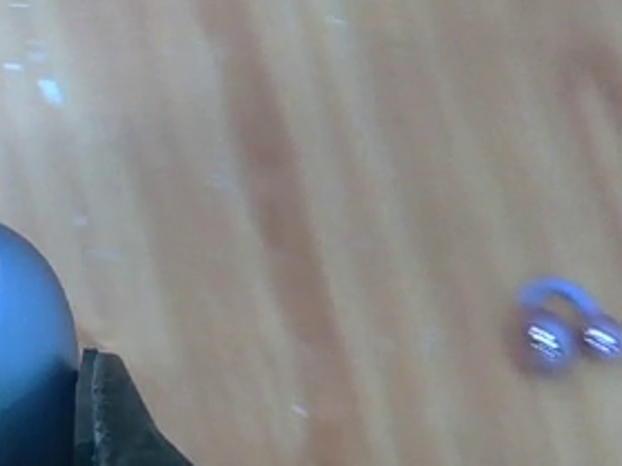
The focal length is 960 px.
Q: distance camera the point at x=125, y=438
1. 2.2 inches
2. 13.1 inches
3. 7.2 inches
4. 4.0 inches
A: 4
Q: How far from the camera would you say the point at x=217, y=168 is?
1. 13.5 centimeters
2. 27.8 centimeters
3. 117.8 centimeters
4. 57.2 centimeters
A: 2
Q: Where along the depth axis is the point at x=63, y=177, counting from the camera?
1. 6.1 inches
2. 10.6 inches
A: 2
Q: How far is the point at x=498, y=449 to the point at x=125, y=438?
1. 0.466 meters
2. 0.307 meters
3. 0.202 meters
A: 3
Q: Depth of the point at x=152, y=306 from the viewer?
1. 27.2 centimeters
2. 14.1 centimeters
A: 1
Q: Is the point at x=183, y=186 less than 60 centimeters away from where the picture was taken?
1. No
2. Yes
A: 2
